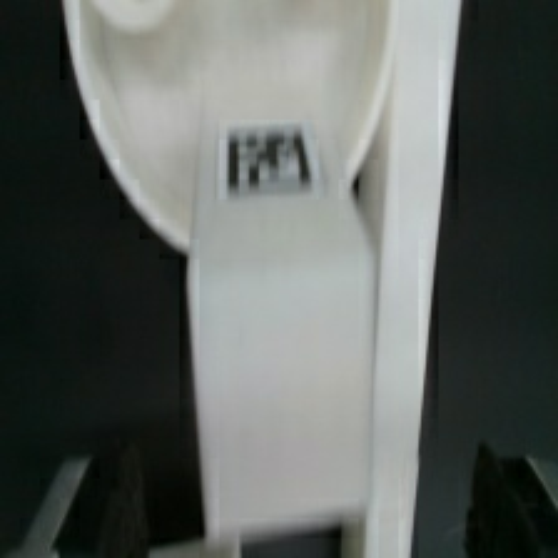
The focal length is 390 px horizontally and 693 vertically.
Need to know the nearer one: point <237, 340> or point <88, 247>.

Point <237, 340>

What is the depth value of point <332, 332>? A rough figure will do.

Roughly 8cm

In terms of distance from the camera, does point <36, 190> exceed point <175, 382>?

No

Please compute the straight-line distance between point <36, 190> and point <88, 247>. A rough figure will do.

Roughly 2cm

Find the real distance, not the image one, between point <175, 382> and point <332, 332>. A rough figure will do.

Roughly 11cm

What's the camera depth reading for point <145, 404>? A rough figure will do.

Roughly 17cm

camera to point <190, 200> distance pls
A rough figure will do.

Roughly 15cm

